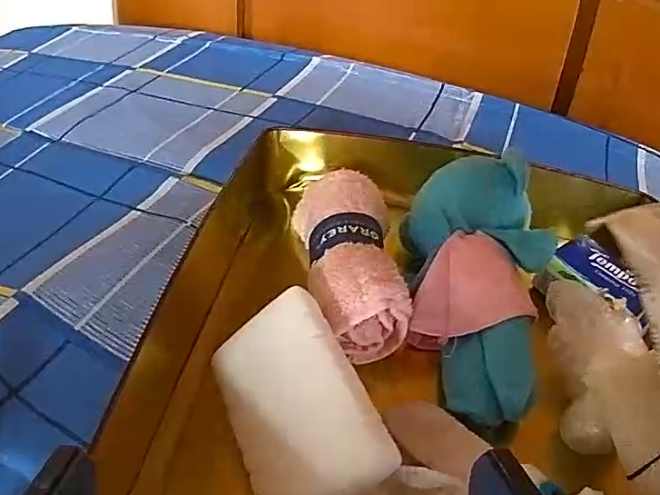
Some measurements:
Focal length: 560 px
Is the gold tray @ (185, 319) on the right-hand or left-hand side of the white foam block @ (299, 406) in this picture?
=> Left
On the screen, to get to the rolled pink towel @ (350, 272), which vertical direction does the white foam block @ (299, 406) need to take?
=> Up
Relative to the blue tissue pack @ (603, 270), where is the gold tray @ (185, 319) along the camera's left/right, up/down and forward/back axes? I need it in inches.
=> 9.1 in left, then 1.0 in down, then 0.9 in back
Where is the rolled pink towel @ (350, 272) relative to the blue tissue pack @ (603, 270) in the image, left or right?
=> Left
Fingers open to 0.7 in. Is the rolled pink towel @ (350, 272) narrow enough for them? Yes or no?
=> No
